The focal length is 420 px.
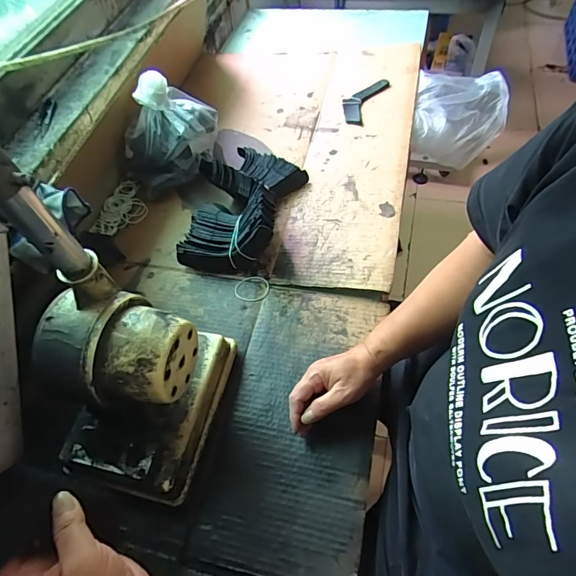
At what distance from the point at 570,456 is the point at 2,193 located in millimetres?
410

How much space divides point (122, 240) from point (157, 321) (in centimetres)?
37.4

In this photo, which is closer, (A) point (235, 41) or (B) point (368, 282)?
(B) point (368, 282)

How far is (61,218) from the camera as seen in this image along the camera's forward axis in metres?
0.544

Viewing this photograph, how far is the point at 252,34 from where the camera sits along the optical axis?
44.54 inches

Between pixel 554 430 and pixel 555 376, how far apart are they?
3.4 centimetres

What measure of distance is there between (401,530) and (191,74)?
98.7 cm

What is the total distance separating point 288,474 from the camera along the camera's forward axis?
520mm

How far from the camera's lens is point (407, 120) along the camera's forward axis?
2.730ft

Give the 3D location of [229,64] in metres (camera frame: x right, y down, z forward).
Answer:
(-0.147, -0.560, 1.047)

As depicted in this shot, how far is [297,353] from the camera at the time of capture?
60.9 centimetres

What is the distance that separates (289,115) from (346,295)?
1.543ft

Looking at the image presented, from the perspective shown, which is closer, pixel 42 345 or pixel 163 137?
pixel 42 345

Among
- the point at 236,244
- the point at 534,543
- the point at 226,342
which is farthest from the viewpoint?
the point at 236,244

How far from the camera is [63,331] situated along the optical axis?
0.418 m

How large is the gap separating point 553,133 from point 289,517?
1.530ft

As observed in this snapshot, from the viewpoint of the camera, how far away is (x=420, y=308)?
0.499 metres

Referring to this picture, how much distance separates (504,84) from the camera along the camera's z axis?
870mm

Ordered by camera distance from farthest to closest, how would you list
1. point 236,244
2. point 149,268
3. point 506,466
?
point 149,268, point 236,244, point 506,466

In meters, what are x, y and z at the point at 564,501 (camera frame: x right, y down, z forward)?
(0.144, 0.111, 0.218)

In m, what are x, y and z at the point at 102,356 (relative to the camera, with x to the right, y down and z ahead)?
(-0.186, 0.069, 0.419)

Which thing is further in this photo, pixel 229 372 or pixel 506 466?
pixel 229 372

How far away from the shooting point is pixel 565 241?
27.1 centimetres
